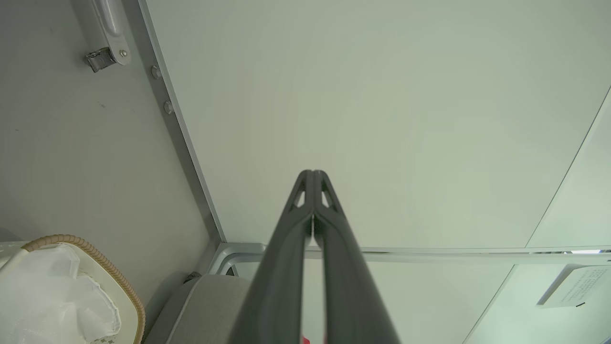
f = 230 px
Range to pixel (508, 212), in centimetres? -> Somewhere near 70.3 cm.
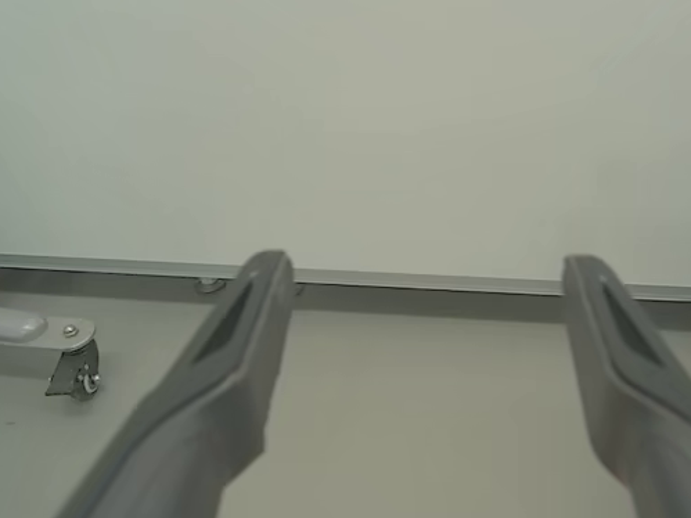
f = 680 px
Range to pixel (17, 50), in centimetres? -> Somewhere near 64.6 cm.
